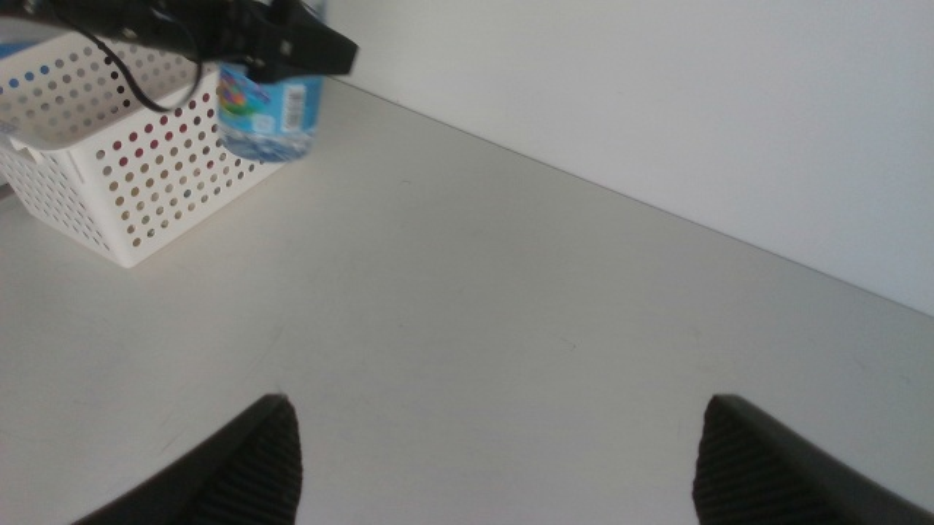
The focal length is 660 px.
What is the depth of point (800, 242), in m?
0.61
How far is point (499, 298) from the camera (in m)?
0.59
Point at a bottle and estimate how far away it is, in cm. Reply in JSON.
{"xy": [267, 111], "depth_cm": 40.8}
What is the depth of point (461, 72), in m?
0.73
